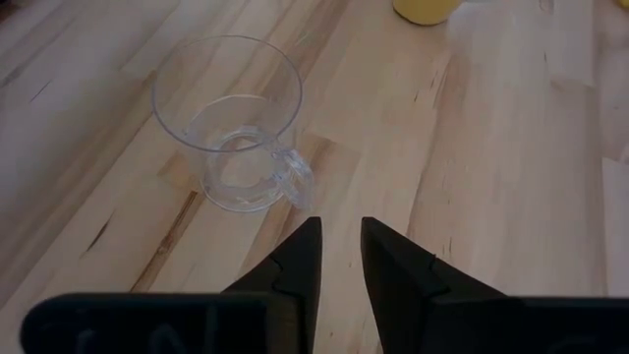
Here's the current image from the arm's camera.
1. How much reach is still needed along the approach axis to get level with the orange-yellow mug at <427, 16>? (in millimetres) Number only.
238
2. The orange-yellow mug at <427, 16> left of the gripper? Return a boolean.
False
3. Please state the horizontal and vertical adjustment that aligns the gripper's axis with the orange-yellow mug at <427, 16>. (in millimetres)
right by 93, then up by 99
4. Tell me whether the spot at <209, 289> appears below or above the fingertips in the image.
Below
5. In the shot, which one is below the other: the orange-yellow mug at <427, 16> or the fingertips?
The fingertips
